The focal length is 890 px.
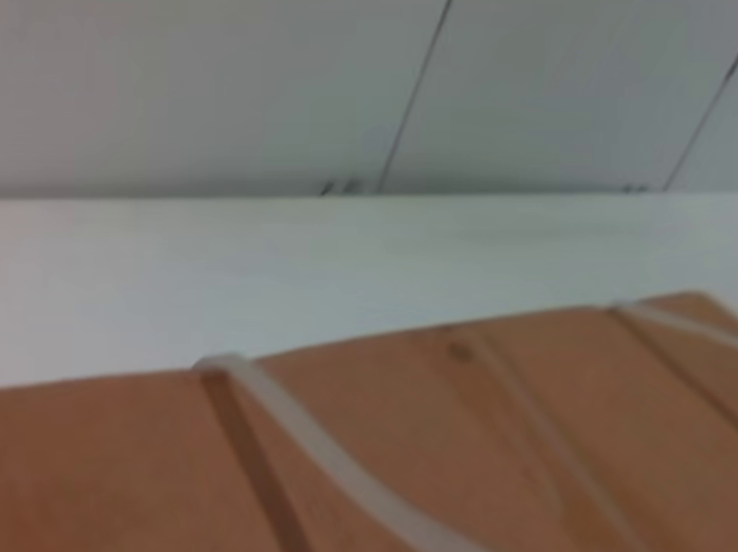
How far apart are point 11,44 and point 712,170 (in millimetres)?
810

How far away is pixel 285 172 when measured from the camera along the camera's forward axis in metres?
0.762

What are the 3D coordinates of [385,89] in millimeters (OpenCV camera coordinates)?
(14, -160, 764)

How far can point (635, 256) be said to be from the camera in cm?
87.0

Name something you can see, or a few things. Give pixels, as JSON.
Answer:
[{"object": "box", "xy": [371, 483]}]

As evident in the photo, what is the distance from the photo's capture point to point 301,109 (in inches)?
28.84

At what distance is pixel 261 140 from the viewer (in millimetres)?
729

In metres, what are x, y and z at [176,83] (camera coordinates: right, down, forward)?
(-0.142, -0.143, 0.659)

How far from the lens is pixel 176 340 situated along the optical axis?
0.548 metres

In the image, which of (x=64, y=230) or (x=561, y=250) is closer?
(x=64, y=230)

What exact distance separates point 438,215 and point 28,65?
14.75 inches

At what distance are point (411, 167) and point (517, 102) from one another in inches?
4.72

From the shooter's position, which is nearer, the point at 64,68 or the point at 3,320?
the point at 3,320

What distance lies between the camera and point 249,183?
0.748 m

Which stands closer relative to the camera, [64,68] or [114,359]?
[114,359]

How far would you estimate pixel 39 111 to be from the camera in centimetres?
61.6

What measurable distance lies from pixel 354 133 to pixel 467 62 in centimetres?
12.0

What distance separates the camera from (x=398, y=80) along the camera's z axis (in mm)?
766
